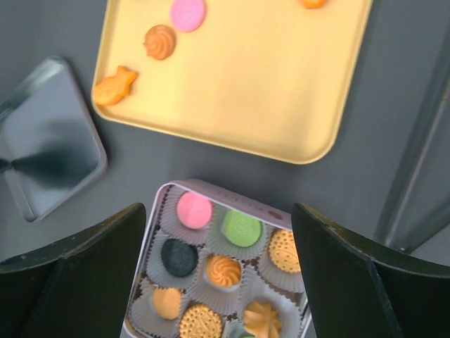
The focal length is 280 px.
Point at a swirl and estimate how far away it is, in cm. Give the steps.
Pixel: (160, 42)
Edge pixels: (157, 60), (162, 25)
Span in the image = √((162 - 157)² + (60 - 25)²) = 35 px
Actual span ≈ 4.0 cm
Depth = focal length · actual span / span in the image = 280 · 4.0 / 35 = 32.0 cm
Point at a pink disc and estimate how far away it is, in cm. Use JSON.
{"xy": [188, 14], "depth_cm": 32.1}
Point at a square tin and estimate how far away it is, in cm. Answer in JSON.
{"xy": [232, 195], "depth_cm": 30.4}
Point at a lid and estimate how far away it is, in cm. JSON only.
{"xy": [49, 141], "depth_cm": 40.1}
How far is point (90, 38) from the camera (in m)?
0.374
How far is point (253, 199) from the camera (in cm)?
31.3
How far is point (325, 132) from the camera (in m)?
0.285
